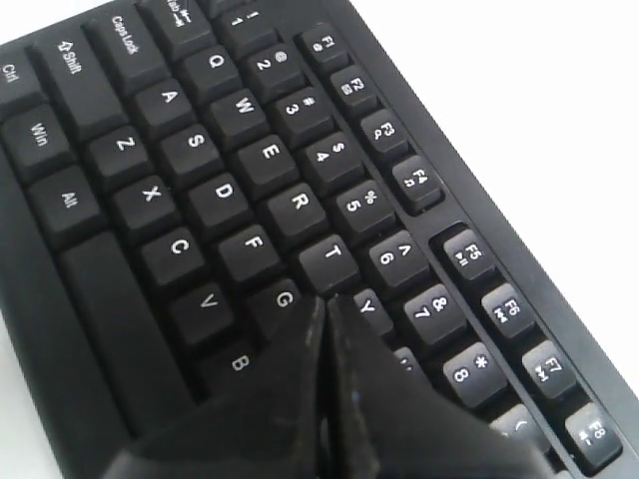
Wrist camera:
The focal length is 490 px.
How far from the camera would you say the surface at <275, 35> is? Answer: 7 inches.
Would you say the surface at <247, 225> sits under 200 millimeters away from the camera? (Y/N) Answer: Y.
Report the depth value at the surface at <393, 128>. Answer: 6 inches.
